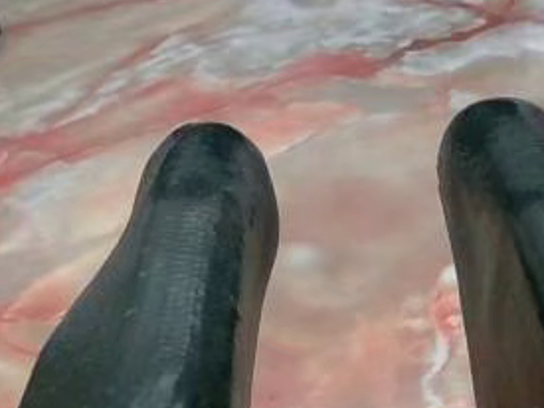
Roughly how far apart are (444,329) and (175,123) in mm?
226

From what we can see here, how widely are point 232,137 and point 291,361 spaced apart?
7.58 inches

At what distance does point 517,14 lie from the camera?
51.4cm

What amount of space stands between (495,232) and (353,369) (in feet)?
0.656

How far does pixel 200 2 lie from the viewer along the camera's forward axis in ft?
2.106

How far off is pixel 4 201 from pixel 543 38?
32.3cm

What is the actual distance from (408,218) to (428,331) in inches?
2.77

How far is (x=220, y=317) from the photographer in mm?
67

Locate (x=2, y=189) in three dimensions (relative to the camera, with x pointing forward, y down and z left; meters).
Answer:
(0.427, -0.008, 0.140)

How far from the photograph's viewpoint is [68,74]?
21.82 inches

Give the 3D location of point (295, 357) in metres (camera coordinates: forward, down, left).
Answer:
(0.285, 0.053, -0.009)

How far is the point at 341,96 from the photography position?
0.451 m

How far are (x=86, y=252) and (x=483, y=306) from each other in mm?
291

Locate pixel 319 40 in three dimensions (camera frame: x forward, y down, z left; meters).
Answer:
(0.531, -0.110, -0.032)

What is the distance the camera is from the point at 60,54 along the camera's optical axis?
0.593 metres

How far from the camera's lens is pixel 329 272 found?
32.0cm

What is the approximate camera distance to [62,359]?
67 millimetres

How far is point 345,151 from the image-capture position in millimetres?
399
